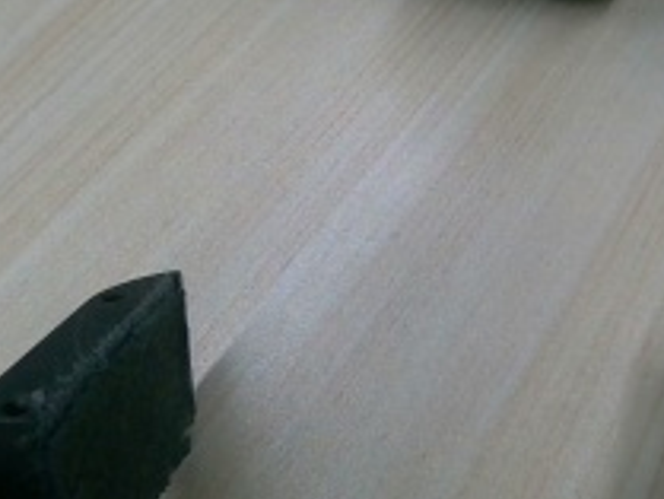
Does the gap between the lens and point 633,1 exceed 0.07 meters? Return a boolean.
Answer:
true
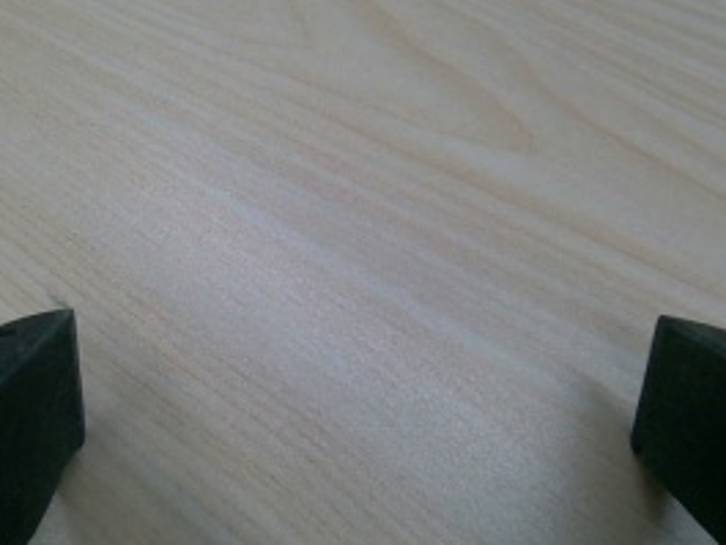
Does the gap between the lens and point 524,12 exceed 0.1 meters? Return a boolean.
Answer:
true
